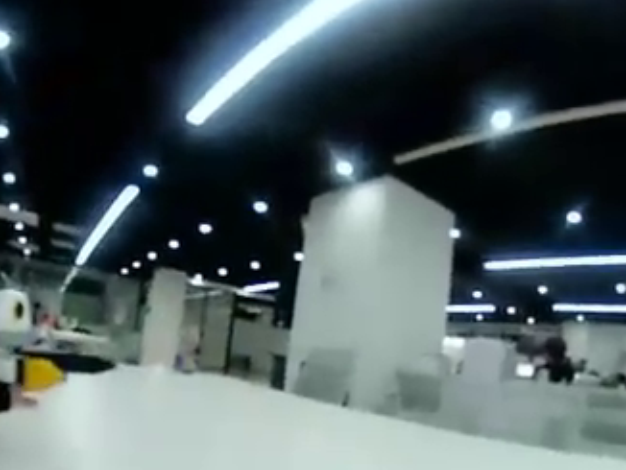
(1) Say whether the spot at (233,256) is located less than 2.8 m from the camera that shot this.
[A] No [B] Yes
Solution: A
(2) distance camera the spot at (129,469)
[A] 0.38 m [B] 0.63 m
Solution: A
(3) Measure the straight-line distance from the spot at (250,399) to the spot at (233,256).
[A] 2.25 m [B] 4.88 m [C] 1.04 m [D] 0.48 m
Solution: B
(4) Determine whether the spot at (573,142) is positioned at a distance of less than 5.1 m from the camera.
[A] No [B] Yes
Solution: B
